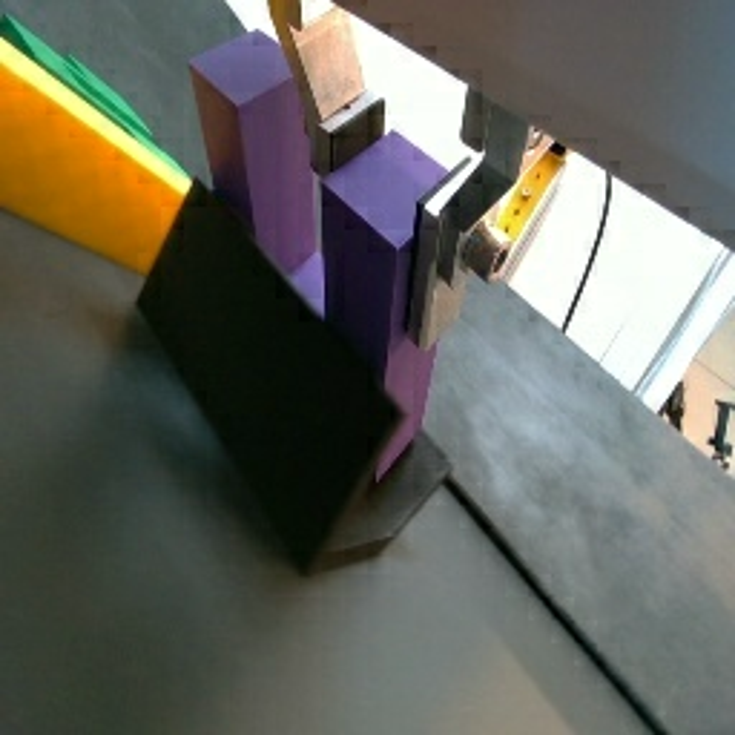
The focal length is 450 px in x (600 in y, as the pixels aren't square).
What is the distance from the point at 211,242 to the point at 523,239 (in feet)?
1.564

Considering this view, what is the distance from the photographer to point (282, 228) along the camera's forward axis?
180mm

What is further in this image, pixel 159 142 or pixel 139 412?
pixel 159 142

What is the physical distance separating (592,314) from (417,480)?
411 mm

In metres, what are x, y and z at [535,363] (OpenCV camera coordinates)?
(0.168, -0.005, 0.427)

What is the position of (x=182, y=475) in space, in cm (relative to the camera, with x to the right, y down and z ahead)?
(-5.1, 2.3, 13.0)

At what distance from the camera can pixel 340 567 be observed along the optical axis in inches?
6.12

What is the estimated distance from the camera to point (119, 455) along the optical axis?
0.116 m

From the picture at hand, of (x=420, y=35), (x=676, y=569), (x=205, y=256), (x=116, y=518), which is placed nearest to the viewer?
(x=420, y=35)

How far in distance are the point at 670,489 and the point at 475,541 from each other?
0.186 metres

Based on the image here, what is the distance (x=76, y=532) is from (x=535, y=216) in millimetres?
567

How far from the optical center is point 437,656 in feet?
0.518

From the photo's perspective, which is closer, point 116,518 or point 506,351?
point 116,518

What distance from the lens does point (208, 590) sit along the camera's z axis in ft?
0.346

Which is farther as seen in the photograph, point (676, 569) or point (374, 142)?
point (676, 569)

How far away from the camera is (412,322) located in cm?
12.8

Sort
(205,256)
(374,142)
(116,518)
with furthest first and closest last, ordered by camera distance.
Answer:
1. (205,256)
2. (374,142)
3. (116,518)

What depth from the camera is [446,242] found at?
0.358 ft

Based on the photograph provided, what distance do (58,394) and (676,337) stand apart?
535 millimetres

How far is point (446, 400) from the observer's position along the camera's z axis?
1.292 feet

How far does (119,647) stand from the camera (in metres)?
0.080

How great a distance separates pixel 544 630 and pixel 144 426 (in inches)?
9.70

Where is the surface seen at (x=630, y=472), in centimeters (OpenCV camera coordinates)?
(22.6, 6.3, 37.0)
